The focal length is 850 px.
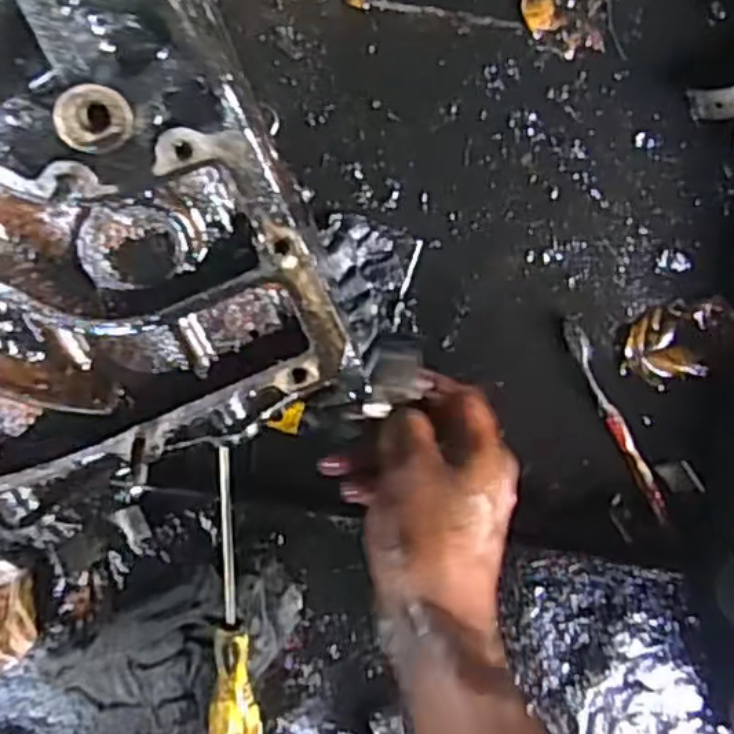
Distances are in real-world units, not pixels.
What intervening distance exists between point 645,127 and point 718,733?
0.44 metres

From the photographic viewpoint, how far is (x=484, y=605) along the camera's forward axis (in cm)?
36.6

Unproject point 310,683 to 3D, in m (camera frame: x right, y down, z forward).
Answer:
(-0.037, 0.219, 0.632)

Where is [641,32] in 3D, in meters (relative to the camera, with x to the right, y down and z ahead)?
(0.203, -0.247, 0.586)

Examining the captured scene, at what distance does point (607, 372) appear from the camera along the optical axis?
1.956 feet

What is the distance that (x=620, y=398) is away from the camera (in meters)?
0.60

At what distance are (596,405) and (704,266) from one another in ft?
0.44

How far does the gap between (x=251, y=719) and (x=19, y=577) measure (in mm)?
184

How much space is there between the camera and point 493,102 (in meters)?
0.59

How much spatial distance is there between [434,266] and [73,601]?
343 millimetres

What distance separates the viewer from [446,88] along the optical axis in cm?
59.0

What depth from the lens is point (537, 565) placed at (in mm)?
620

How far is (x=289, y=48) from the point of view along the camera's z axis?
594 mm

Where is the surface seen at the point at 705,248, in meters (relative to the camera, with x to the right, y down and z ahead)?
(0.252, -0.088, 0.603)

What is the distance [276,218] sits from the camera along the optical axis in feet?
1.17

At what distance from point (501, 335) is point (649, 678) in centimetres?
27.0

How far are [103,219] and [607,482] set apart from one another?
0.40 meters

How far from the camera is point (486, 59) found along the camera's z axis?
0.59 m
